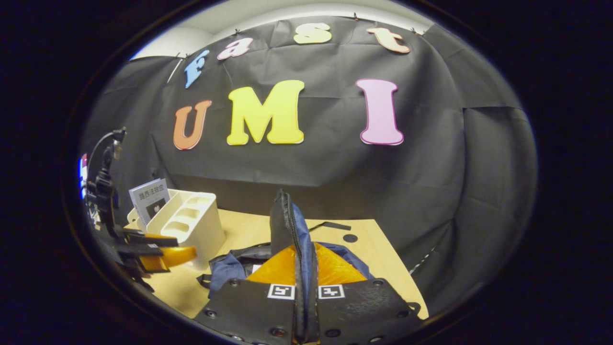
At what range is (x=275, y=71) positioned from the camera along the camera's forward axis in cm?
50.2

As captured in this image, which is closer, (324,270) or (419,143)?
(324,270)

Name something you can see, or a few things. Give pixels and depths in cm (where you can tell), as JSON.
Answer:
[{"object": "bookshelf", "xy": [191, 225], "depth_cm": 29.7}, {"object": "bag", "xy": [225, 268], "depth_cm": 30.7}, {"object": "grey book", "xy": [151, 199]}]

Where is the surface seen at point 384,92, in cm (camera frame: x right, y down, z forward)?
(30.3, -40.4, 43.0)

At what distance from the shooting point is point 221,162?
0.642 m

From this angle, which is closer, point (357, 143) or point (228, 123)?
point (357, 143)

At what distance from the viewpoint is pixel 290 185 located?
2.008 ft

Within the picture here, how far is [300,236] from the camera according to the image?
138mm

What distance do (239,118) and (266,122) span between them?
139 millimetres

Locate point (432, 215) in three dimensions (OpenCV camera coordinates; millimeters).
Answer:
(570, 143, 516)

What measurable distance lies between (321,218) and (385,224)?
29.2 centimetres

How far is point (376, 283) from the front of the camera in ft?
0.208

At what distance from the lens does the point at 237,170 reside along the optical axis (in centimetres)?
63.6

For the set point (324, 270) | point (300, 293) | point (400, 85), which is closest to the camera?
point (300, 293)

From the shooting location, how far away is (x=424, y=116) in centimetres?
42.5

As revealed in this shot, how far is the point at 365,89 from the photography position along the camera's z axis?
45.0 cm

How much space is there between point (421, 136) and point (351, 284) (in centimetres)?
64.8

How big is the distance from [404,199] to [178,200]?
0.871 meters
